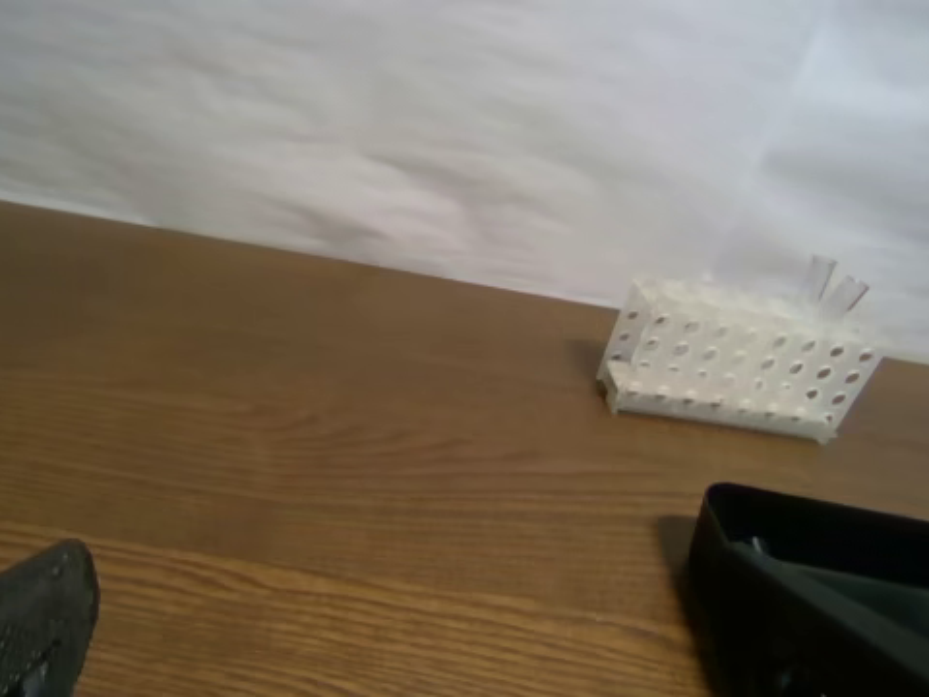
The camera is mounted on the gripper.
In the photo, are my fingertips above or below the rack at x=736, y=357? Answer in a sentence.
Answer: The fingertips appear below the rack at x=736, y=357 in the photo.
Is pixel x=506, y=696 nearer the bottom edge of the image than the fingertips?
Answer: Yes.
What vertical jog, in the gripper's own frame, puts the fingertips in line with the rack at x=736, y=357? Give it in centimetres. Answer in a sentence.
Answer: Go 13.6 centimeters down.
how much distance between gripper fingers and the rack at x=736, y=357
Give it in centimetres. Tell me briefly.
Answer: Close to 44.2 centimeters.
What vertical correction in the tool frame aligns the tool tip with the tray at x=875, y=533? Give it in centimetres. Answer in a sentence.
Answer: Move the gripper 17.3 centimeters down.
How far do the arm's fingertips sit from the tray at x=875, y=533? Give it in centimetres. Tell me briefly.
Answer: 37.3 centimeters, roughly.
